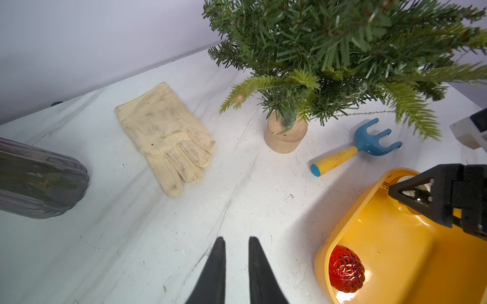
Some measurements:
- Which is closer to the end-of-arm tool, the cream glove at (168, 135) or the faceted red ornament at (345, 267)?
- the faceted red ornament
